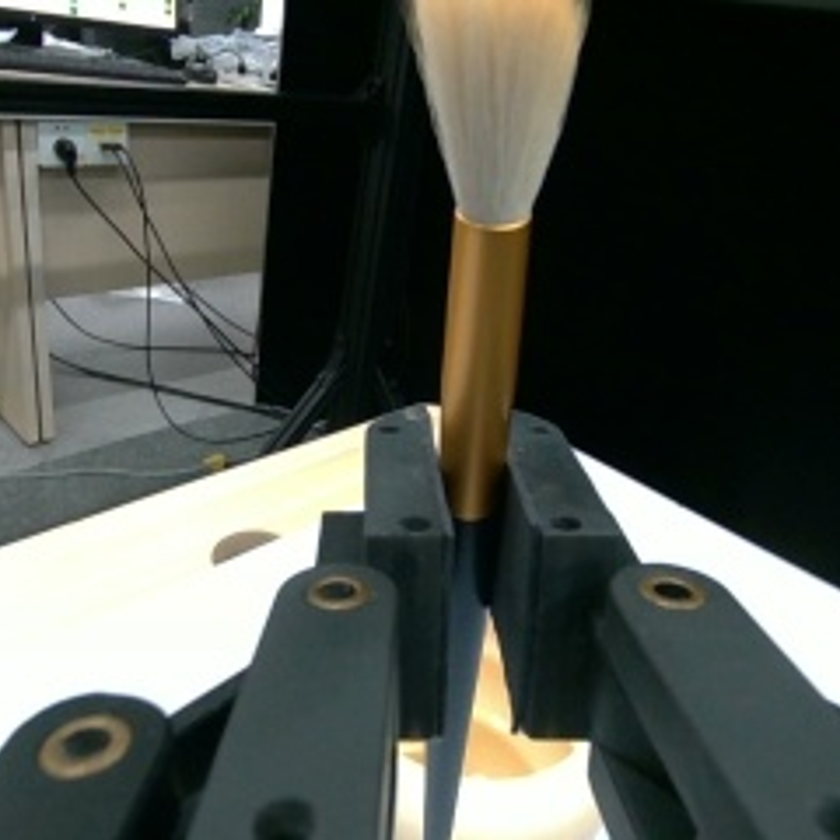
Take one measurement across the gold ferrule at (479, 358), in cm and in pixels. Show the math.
Actual span ≈ 3.6 cm
Opposite edges: (463, 520), (493, 224)
Span in the image = √((493 − 463)² + (520 − 224)²) = 298 px
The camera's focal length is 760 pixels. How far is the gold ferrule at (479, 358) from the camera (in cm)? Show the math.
Depth = focal length × actual span ÷ span in the image = 760 × 3.6 ÷ 298 = 9.2 cm
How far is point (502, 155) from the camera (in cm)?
7.8
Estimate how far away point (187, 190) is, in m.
1.593
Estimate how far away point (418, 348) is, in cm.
142.3
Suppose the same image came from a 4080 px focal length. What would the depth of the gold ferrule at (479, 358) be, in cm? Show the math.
Depth = focal length × actual span ÷ span in the image = 4080 × 3.6 ÷ 298 = 49.3 cm
